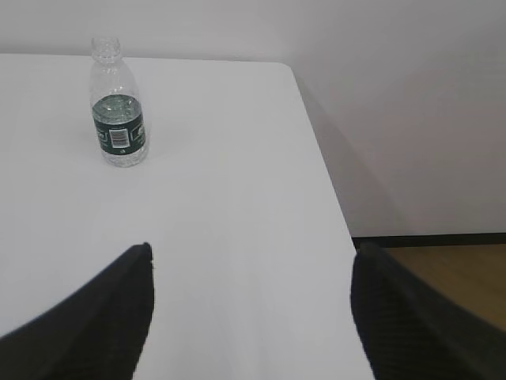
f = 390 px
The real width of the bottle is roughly 5.5 cm.
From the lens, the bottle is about 46.3 cm away.
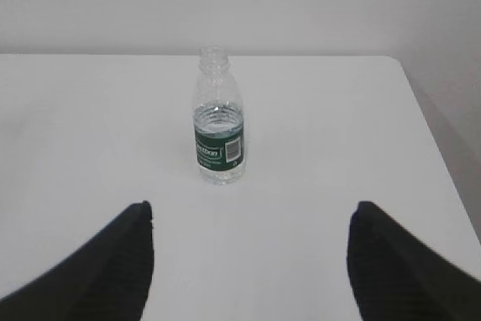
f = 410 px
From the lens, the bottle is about 46.3 cm away.
